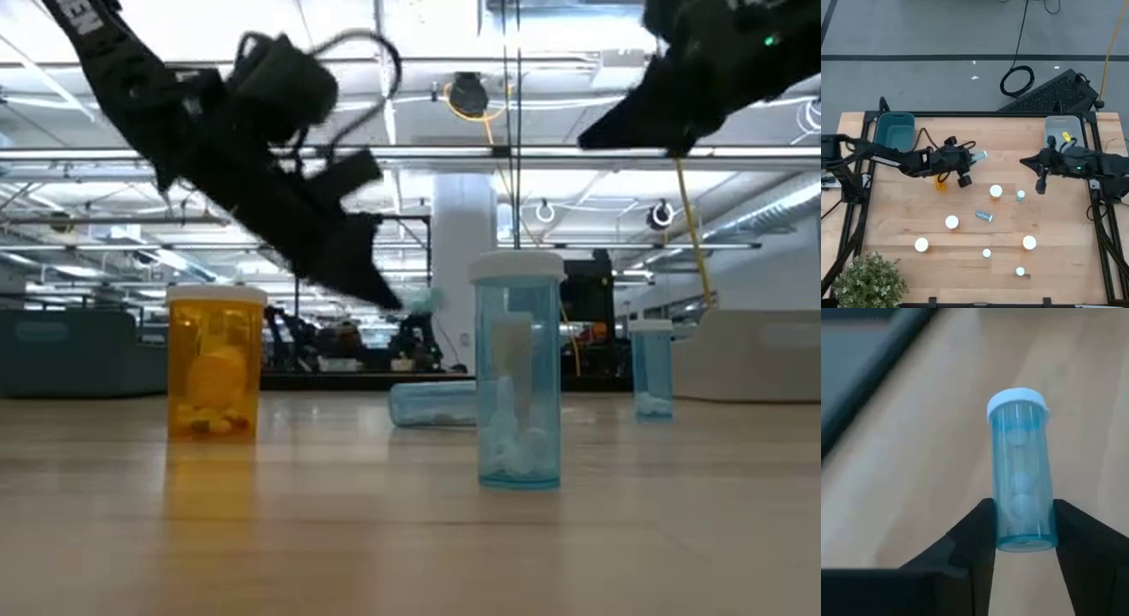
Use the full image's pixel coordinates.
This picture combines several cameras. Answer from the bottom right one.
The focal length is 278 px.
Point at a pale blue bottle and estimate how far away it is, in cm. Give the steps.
Pixel: (1020, 470)
Edges: (992, 471), (1048, 467)
Size in the image = √((1048 - 992)² + (471 - 467)²) = 56 px
Real size ≈ 2.1 cm
Depth = focal length · real size / size in the image = 278 · 2.1 / 56 = 10.4 cm
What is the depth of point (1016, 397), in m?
0.111
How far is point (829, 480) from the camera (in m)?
0.264
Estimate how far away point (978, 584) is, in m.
0.068
